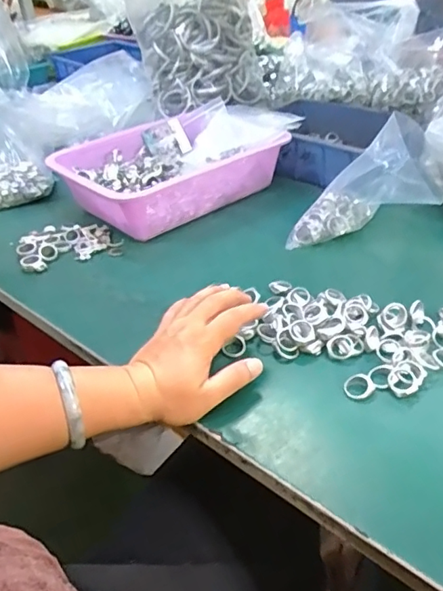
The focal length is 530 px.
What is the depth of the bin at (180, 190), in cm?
76.7
